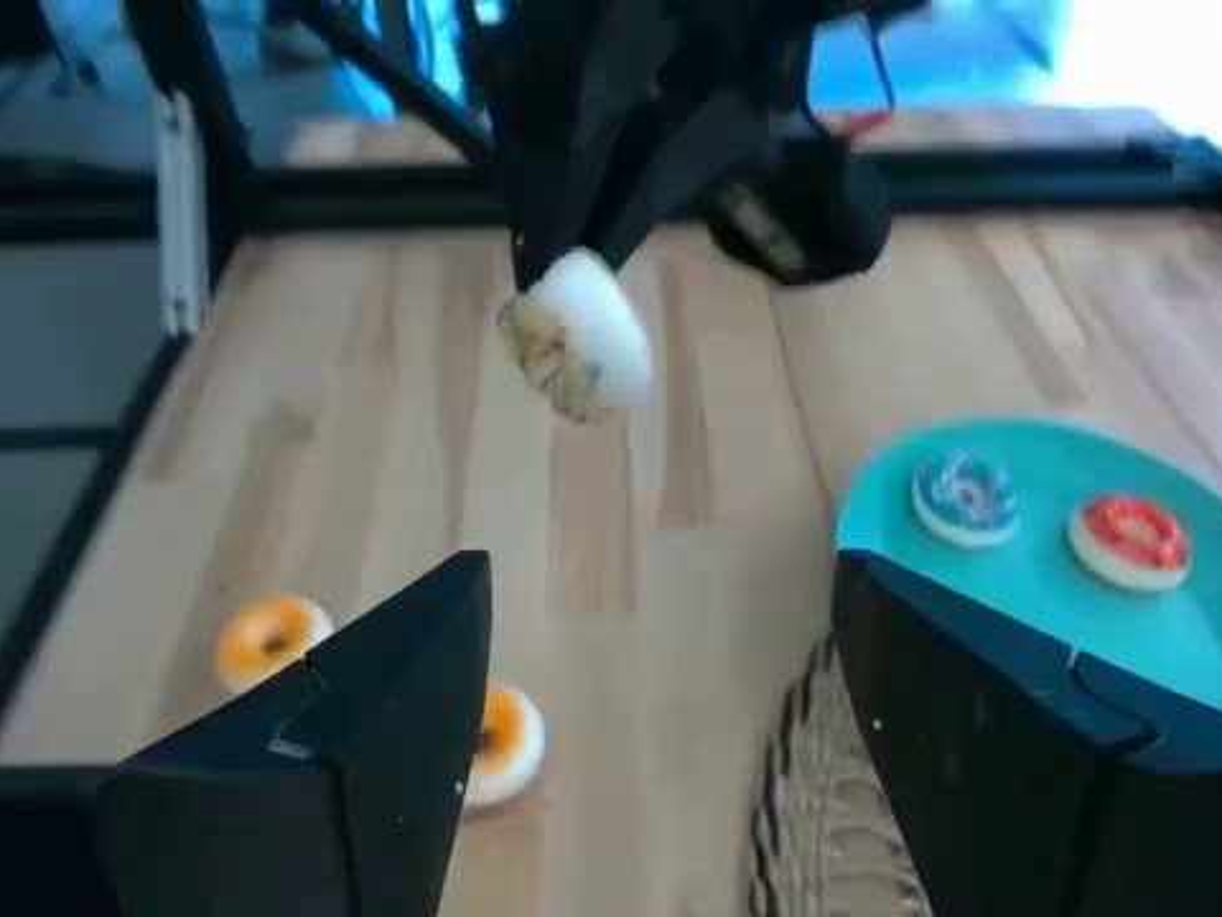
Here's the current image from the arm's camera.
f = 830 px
Grasp planning: width of the blue donut near (968, 497)? I need it in inches. 1.9
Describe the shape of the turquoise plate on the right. Round, with a curved edge
From where this photo was taken, how far away is the blue donut near (968, 497)? I need it in inches. 15.3
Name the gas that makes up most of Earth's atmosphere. Nitrogen
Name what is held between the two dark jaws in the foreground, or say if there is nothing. Nothing; the jaws are open
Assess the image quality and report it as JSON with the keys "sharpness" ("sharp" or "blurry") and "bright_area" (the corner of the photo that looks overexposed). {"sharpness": "blurry", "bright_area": "top right"}
